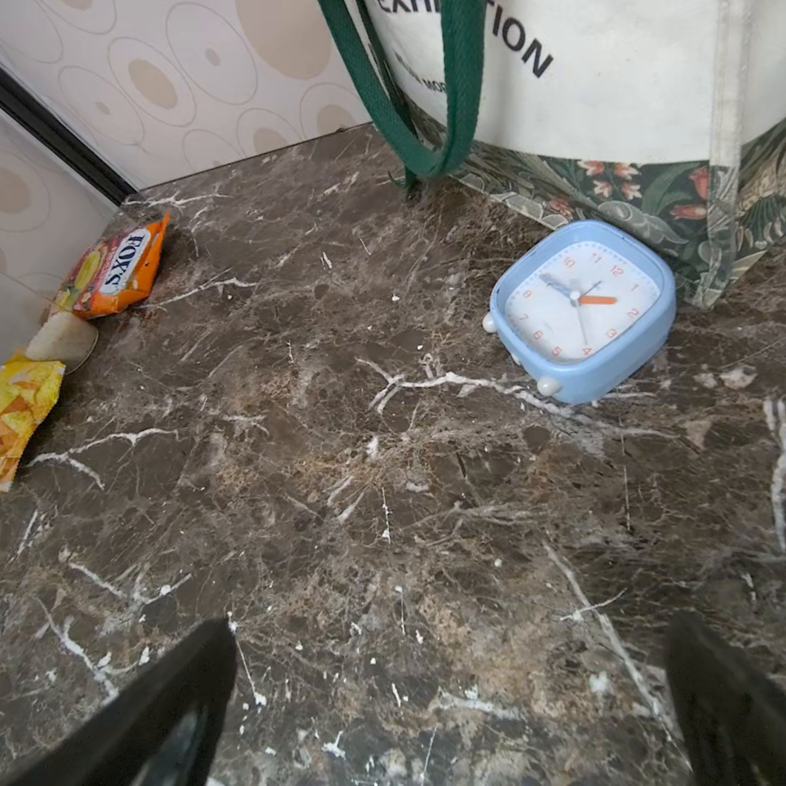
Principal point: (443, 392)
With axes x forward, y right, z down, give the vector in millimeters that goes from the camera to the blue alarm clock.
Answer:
254, 79, -47
